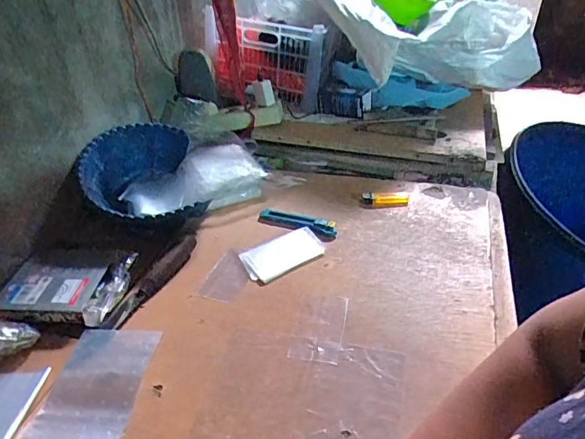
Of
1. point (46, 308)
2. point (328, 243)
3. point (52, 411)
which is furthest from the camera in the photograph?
point (328, 243)

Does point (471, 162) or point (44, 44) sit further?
point (471, 162)

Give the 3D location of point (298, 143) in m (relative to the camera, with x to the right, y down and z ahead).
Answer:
(0.014, -0.164, 0.990)

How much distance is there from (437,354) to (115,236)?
560mm

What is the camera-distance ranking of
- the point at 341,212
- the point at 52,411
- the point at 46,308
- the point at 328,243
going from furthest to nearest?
the point at 341,212, the point at 328,243, the point at 46,308, the point at 52,411

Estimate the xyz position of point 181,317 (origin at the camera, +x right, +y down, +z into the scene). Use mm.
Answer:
(-153, 135, 628)

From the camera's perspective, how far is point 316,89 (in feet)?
3.266

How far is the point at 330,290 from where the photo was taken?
25.55 inches

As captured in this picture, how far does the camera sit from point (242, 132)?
98.3 cm

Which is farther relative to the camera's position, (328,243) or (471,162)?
(471,162)

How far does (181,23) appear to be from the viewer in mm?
957

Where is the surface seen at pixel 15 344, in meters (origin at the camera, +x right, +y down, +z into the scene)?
(-0.353, 0.159, 0.581)

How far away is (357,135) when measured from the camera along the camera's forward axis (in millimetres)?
980

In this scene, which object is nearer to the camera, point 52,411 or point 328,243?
point 52,411

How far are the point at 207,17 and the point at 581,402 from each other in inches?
36.93

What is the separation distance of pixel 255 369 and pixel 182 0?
30.04 inches

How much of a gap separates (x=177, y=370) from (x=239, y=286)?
153mm

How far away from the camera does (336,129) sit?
99.7 centimetres

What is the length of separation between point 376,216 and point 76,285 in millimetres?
483

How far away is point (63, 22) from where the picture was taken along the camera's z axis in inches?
27.13

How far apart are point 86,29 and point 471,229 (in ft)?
2.291

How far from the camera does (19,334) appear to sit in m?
0.589

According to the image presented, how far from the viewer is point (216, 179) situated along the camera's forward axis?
0.829 metres
